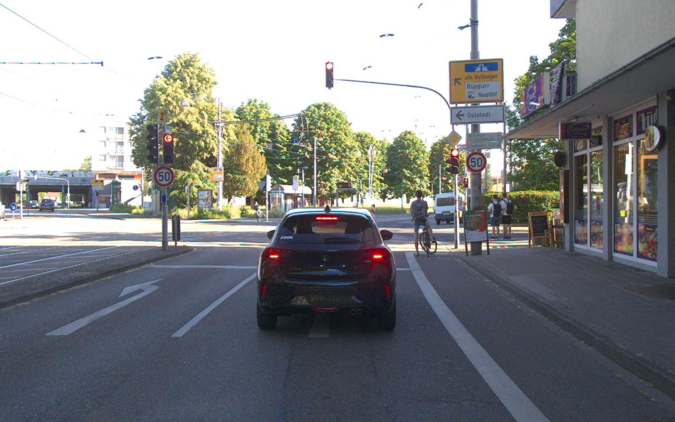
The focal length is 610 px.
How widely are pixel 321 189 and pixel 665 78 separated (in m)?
66.2

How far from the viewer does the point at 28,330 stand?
283 inches

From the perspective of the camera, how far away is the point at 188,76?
2294 inches

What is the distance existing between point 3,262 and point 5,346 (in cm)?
1017

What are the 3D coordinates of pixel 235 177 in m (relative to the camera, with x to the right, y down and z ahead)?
(-10.45, -3.25, 62.51)

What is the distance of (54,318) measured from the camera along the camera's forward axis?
316 inches

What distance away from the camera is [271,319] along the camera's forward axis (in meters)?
7.24

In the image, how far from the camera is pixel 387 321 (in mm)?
7240

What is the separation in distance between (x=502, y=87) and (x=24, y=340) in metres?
14.2

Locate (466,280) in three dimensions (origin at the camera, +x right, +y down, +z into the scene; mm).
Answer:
(2570, 1317, 12016)

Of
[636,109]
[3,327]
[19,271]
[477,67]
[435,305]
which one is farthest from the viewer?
[477,67]

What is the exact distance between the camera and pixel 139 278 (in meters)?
12.1

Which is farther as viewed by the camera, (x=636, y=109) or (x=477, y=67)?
(x=477, y=67)

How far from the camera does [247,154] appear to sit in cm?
6281

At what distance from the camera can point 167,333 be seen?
7122 millimetres

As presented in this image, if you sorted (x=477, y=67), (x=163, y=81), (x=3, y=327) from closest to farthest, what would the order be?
(x=3, y=327)
(x=477, y=67)
(x=163, y=81)

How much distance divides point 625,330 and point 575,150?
1082cm

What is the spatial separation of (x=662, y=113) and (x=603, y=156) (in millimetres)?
3018

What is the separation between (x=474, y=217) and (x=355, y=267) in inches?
1276

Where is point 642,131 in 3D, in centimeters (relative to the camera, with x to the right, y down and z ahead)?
(611, -150, 1198)

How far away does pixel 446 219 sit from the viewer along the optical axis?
45.0 metres

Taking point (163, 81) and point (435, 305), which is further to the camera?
point (163, 81)
